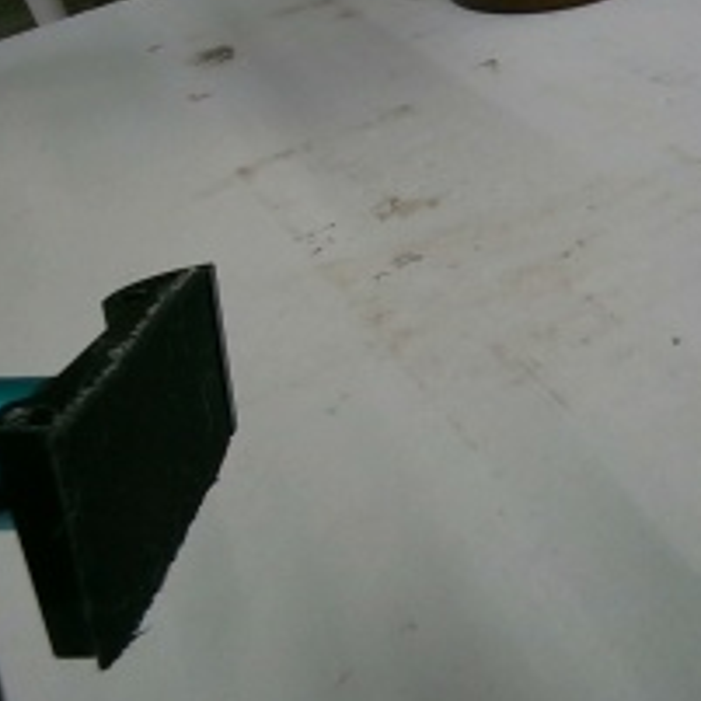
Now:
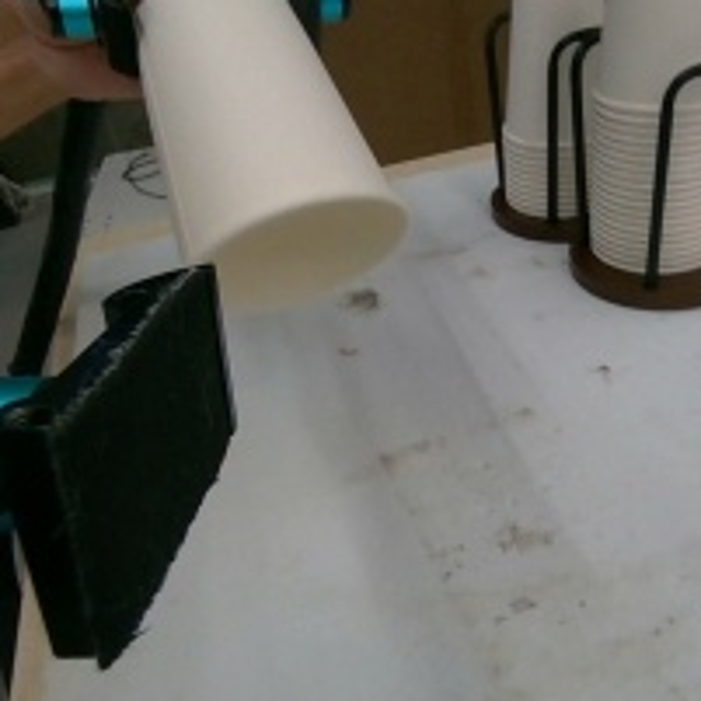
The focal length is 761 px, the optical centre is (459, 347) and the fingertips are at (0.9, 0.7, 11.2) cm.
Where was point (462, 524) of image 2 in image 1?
[334, 208]
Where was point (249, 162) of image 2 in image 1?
out of view
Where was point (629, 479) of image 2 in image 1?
[524, 142]
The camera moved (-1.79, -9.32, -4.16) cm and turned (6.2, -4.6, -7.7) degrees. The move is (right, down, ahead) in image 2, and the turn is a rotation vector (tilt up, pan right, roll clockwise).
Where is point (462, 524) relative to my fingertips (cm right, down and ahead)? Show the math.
Match in image 1: (334, 208)
Lens distortion: small
Corrected for the turn = (334, 208) rotated by (-6.2, 4.6, 7.7) degrees = (411, 281)
Shift in y = 281 − 524 = -243 px
Pixels from centre = 281 − 347 = -66 px
Depth = (focal length × move down − pixels from centre × move ahead) ÷ shift = (761 × (-9.32) − (-66) × (-4.16)) ÷ (-243) = (-7092.52 − 274.56) ÷ (-243) = -7367.08 ÷ (-243) = 30.3 cm
Right of the camera = (x − centre x) × depth ÷ focal length = (462 − 459) × 30.3 ÷ 761 = 0.1 cm
Down from the camera = (y − centre y) × depth ÷ focal length = (524 − 347) × 30.3 ÷ 761 = 7.0 cm
Offset = (right, down, depth) − fingertips = (0.1, 7.0, 30.3) − (0.9, 0.7, 11.2) = (-0.8, 6.3, 19.1) cm
If I closed now, would that point be between the fingertips? no
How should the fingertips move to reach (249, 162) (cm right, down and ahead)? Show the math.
Match in image 1: out of view, so can't triangulate
Depth by eye ≈ 19.8 cm
Right of the camera = (x − centre x) × depth ÷ focal length = (249 − 459) × 19.8 ÷ 761 = -5.5 cm
Down from the camera = (y − centre y) × depth ÷ focal length = (162 − 347) × 19.8 ÷ 761 = -4.8 cm
Offset = (right, down, depth) − fingertips = (-5.5, -4.8, 19.8) − (0.9, 0.7, 11.2) = (-6.4, -5.5, 8.6) cm
If I closed now, would that point be between the fingertips? no
